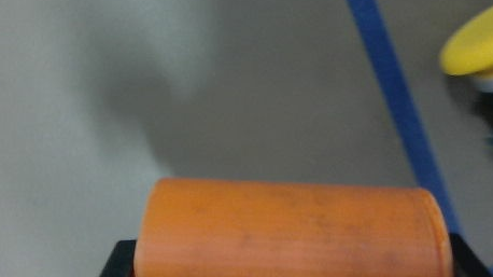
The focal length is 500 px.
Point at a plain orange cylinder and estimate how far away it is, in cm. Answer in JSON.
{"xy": [290, 254], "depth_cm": 13.1}
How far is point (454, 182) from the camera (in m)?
0.200
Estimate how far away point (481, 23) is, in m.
0.174
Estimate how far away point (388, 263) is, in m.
0.128
